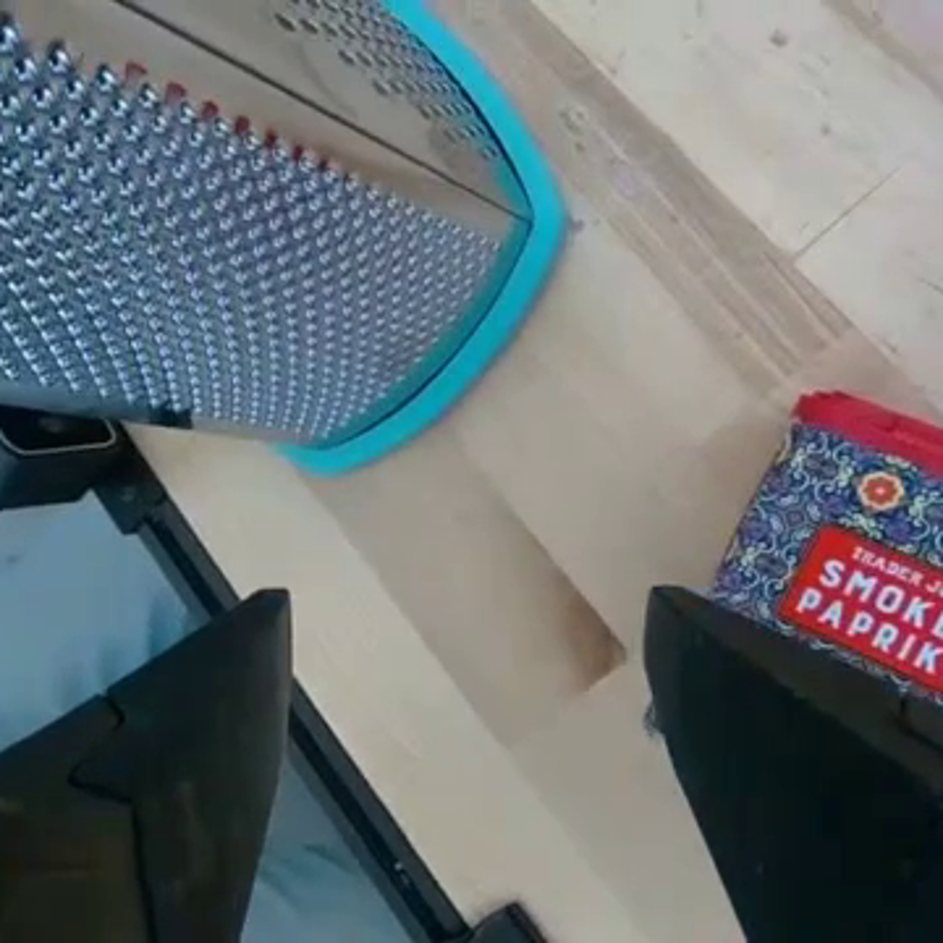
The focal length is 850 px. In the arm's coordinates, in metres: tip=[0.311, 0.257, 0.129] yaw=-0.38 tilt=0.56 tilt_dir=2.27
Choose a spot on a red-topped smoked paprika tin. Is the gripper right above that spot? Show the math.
Red-topped smoked paprika tin: pixel (941, 590)
Spot straight below the gripper: (662, 504)
Gap right in the image ≈ 0.058 m
Gap up in the image ≈ -0.006 m
Image right, in the arm's axes = (cos(yaw), sin(yaw)) = (cos(-0.38), sin(-0.38)) = (0.929, -0.371)
Image up, in the arm's axes = (-sin(yaw), cos(yaw)) = (0.371, 0.929)
Move = gap right × image right + gap up × image up = 0.058 × (0.929, -0.371) + (-0.006) × (0.371, 0.929) = (0.052, -0.027) m
Target = tip + move = (0.311, 0.257) + (0.052, -0.027) = (0.363, 0.230) m
Distance to move = √(0.052² + (-0.027)²) = 0.059 m
Lined up (within 0.02 m)? 0.059 ≥ 0.02, so no
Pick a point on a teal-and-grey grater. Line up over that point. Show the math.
Teal-and-grey grater: pixel (119, 237)
Spot straight below the gripper: (662, 504)
Gap right in the image ≈ -0.057 m
Gap up in the image ≈ 0.053 m
Image right, in the arm's axes = (cos(yaw), sin(yaw)) = (cos(-0.38), sin(-0.38)) = (0.929, -0.371)
Image up, in the arm's axes = (-sin(yaw), cos(yaw)) = (0.371, 0.929)
Move = gap right × image right + gap up × image up = -0.057 × (0.929, -0.371) + 0.053 × (0.371, 0.929) = (-0.033, 0.070) m
Target = tip + move = (0.311, 0.257) + (-0.033, 0.070) = (0.278, 0.327) m
Distance to move = √((-0.033)² + 0.070²) = 0.077 m
Lined up before moving (within 0.02 m)? 0.077 ≥ 0.02, so no
